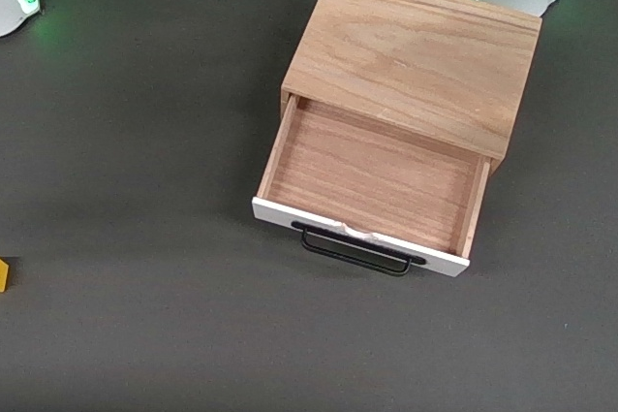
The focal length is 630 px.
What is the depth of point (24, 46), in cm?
125.6
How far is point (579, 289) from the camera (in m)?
1.041
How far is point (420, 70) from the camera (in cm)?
95.6
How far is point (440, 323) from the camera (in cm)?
103.3
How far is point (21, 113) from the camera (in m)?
1.202
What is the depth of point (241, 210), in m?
1.116
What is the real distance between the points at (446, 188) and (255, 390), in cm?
43.7
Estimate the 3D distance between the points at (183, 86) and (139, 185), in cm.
21.6
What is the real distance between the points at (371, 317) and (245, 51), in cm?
55.4
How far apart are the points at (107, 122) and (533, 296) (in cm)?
80.8
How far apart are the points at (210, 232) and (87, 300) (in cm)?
23.9
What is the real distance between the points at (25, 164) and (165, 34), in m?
0.370
